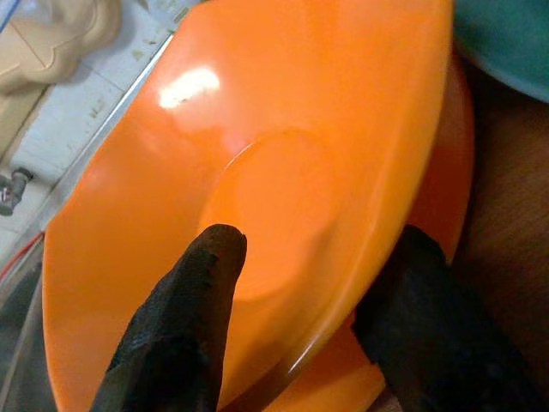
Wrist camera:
### what's the real distance the bowl located at x=283, y=172 to the point at x=521, y=342
Use cm. Round it.
Around 12 cm.

### Could you estimate how far the point at x=398, y=160 is from the camera? Use cm. Round it.
Around 6 cm.

### How much more distant than the point at x=495, y=202 is the bowl located at x=283, y=172? Use cm. Round it.
Around 7 cm.

### Along the viewing direction, how far away is the point at x=521, y=342? Use cm. Round it.
Around 9 cm.

### Which is the far one, the point at x=171, y=326 or the point at x=516, y=28?
The point at x=516, y=28.

### Is the point at x=489, y=71 nearer to the camera than the point at x=210, y=307, or the other way round?
The point at x=210, y=307.

### Distance of the point at x=495, y=202 relative to the point at x=489, y=71? Use cm. Round it.
Around 4 cm.

